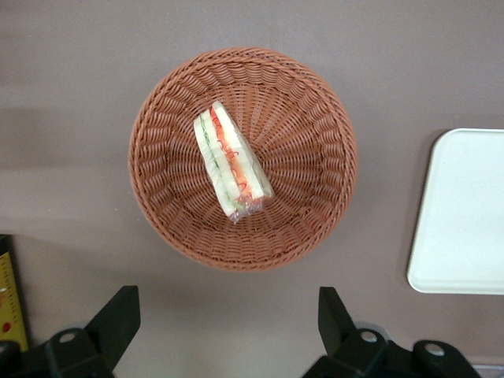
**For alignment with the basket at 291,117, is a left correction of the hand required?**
no

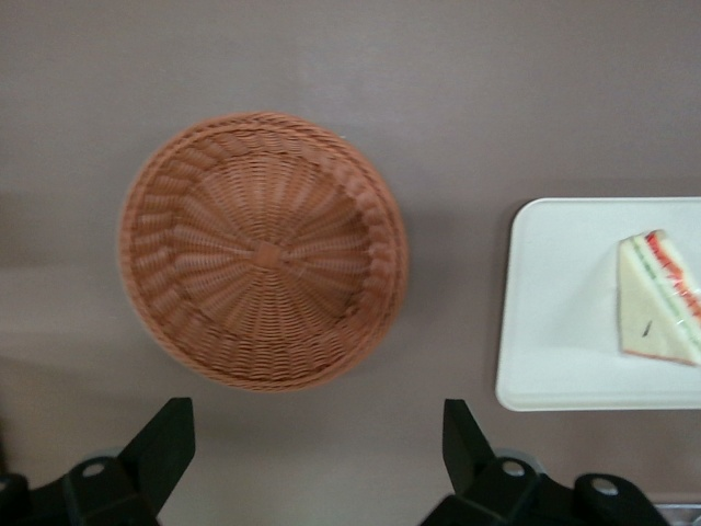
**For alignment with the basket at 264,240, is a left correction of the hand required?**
yes

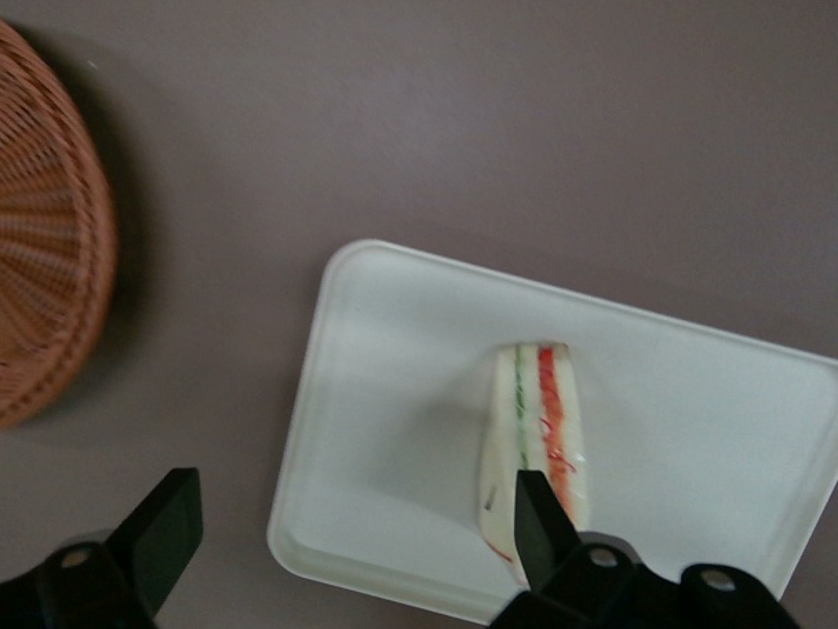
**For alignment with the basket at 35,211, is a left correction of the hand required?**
yes

